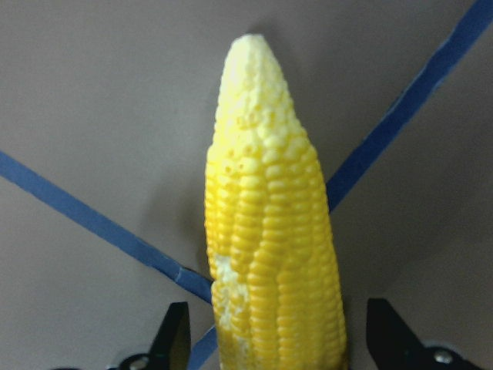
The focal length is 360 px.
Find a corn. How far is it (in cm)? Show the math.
Position in the image: (278, 302)
Opposite edges: (206, 213), (325, 197)
Apparent size = √((325 − 206)² + (213 − 197)²) = 120 px
Physical size ≈ 4.1 cm
Distance = focal length × physical size / apparent size = 360 × 4.1 / 120 = 12.3 cm
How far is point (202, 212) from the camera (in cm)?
15.4
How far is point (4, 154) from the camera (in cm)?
14.7
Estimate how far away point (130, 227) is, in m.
0.156
